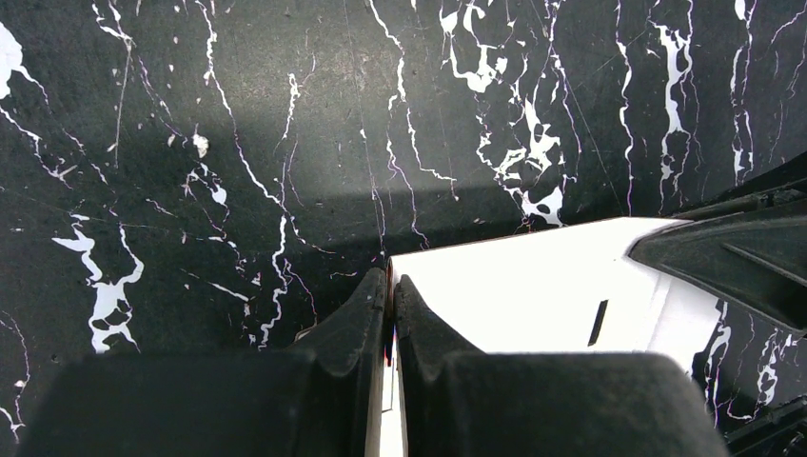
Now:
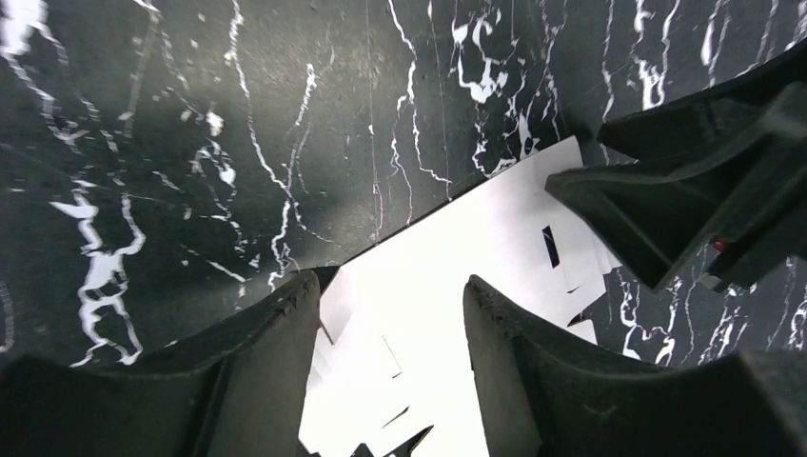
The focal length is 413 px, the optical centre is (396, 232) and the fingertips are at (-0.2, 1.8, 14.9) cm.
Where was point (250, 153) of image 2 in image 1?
[240, 171]
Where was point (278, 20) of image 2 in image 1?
[253, 33]
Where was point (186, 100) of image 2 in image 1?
[169, 125]
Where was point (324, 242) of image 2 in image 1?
[326, 254]
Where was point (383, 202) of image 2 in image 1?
[384, 207]
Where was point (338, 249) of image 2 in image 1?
[342, 261]
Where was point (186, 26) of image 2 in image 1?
[162, 50]
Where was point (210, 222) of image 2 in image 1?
[208, 244]
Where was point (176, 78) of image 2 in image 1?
[157, 104]
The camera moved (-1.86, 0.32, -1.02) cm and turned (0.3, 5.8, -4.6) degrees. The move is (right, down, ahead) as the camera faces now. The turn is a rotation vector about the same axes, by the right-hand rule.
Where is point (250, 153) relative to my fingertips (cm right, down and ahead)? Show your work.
In image 1: (240, 171)
Lens distortion: small
With the camera's turn undone = (240, 171) rotated by (-0.3, -5.8, 4.6) degrees = (196, 156)
Disparity in x = 196 - 250 = -54 px
Pixels from centre = 196 - 396 = -200 px
Depth = (focal length * move right - pixels from centre * move ahead) / disparity = (413 * (-1.86) - (-200) * (-1.02)) / (-54) = (-768.18 - 204) / (-54) = -972.18 / (-54) = 18.0 cm
Right of the camera = (x - centre x) * depth / focal length = (250 - 396) * 18.0 / 413 = -6.4 cm
Down from the camera = (y - centre y) * depth / focal length = (153 - 232) * 18.0 / 413 = -3.4 cm
From the fingertips = (right, down, depth) - fingertips = (-6.4, -3.4, 18.0) - (-0.2, 1.8, 14.9) = (-6.2, -5.2, 3.1) cm
Would the fingertips close on that exact spot? no
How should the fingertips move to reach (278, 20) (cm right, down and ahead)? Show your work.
In image 1: (253, 33)
Lens distortion: small
With the camera's turn undone = (253, 33) rotated by (-0.3, -5.8, 4.6) degrees = (222, 15)
Disparity in x = 222 - 278 = -56 px
Pixels from centre = 222 - 396 = -174 px
Depth = (focal length * move right - pixels from centre * move ahead) / disparity = (413 * (-1.86) - (-174) * (-1.02)) / (-56) = (-768.18 - 177.48) / (-56) = -945.66 / (-56) = 16.9 cm
Right of the camera = (x - centre x) * depth / focal length = (278 - 396) * 16.9 / 413 = -4.8 cm
Down from the camera = (y - centre y) * depth / focal length = (20 - 232) * 16.9 / 413 = -8.7 cm
From the fingertips = (right, down, depth) - fingertips = (-4.8, -8.7, 16.9) - (-0.2, 1.8, 14.9) = (-4.6, -10.5, 2.0) cm
Would the fingertips close on that exact spot? no
